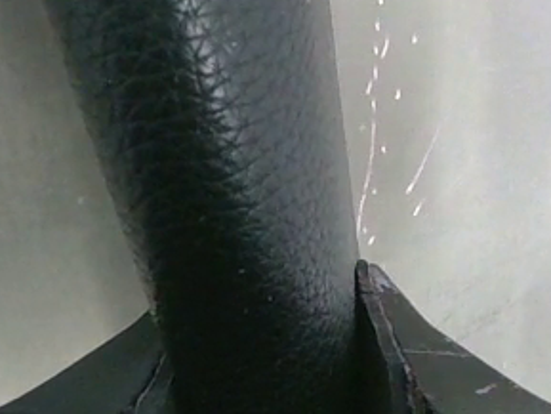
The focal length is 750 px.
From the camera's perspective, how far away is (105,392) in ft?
0.278

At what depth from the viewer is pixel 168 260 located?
0.094 metres

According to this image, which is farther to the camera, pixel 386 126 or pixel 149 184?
pixel 386 126

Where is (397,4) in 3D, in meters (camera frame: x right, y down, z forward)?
(0.032, -0.054, 0.196)

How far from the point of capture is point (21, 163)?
0.153 m

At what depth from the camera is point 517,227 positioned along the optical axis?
0.875 feet

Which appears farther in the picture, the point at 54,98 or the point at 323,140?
the point at 54,98

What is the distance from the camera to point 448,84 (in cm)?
21.9

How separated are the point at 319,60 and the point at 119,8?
0.084ft

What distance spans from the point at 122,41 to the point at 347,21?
118 mm

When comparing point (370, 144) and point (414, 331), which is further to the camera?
point (370, 144)

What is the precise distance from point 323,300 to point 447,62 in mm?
134

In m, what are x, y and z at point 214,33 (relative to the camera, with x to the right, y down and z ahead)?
(-0.007, -0.019, 0.080)

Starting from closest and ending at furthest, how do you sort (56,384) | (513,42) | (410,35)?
(56,384) → (410,35) → (513,42)

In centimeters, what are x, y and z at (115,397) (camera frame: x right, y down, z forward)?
(-1.8, 2.1, 8.3)

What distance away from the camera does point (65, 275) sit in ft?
0.553

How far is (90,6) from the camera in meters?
0.079

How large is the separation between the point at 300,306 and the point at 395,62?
0.121m

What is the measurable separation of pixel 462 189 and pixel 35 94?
14.3cm

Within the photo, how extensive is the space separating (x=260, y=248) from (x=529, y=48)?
0.173 metres

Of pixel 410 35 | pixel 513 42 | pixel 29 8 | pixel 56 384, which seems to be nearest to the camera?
pixel 56 384

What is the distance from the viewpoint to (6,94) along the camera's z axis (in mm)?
146

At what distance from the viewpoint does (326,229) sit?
98 mm
